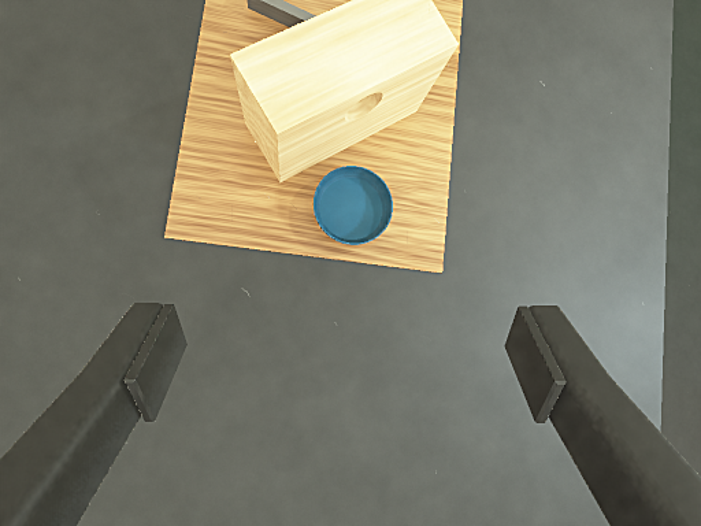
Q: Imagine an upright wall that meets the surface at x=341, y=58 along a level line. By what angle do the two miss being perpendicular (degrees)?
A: 0 deg.
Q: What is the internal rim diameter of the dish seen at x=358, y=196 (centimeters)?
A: 7.4 cm.
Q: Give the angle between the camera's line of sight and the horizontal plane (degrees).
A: 79 deg.
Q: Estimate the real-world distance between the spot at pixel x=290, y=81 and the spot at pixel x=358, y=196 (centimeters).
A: 13.4 cm.
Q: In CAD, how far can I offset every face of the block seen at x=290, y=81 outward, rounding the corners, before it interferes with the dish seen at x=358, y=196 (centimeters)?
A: 1.9 cm.
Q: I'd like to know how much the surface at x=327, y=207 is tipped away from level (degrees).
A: 1 deg.
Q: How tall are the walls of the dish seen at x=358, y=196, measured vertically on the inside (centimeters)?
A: 1.5 cm.
